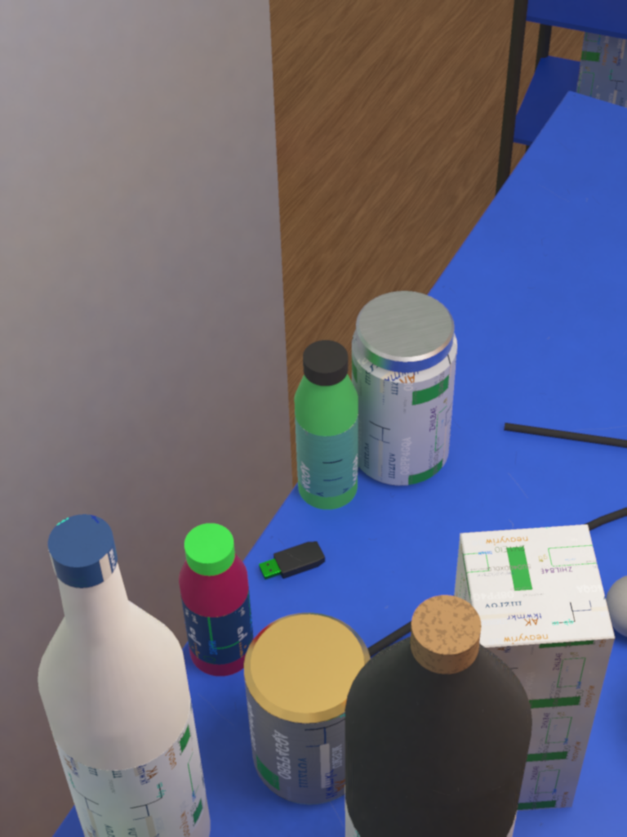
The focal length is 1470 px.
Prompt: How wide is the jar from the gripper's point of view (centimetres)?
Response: Maybe 6.8 centimetres.

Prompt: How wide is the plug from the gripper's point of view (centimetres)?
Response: Maybe 2.0 centimetres.

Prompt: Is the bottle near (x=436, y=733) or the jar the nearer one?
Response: The bottle is in front.

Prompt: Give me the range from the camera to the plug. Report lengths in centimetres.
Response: The camera is 102.1 centimetres from the plug.

